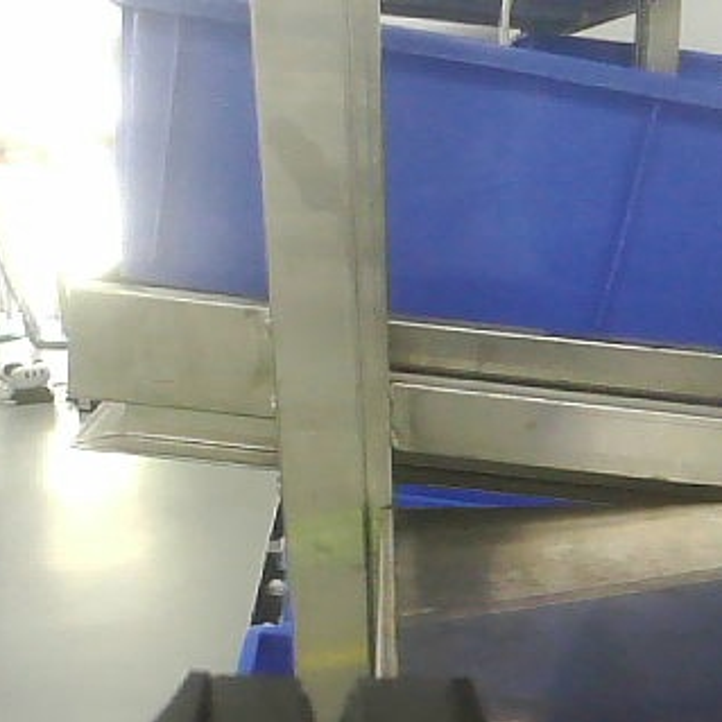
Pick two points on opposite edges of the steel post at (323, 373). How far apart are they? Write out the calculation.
Physical size ≈ 6.2 cm
Opposite edges: (275, 376), (388, 370)
Size in pixels = √((388 - 275)² + (376 - 370)²) = 113 px
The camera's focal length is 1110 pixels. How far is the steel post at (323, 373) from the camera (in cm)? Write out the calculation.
Depth = focal length · physical size / size in pixels = 1110 · 6.2 / 113 = 60.9 cm
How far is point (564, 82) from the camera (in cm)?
67.0
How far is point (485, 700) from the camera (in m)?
0.433
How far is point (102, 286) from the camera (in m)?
0.667
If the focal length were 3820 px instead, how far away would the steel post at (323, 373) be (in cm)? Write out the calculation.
Depth = focal length · physical size / size in pixels = 3820 · 6.2 / 113 = 209.6 cm
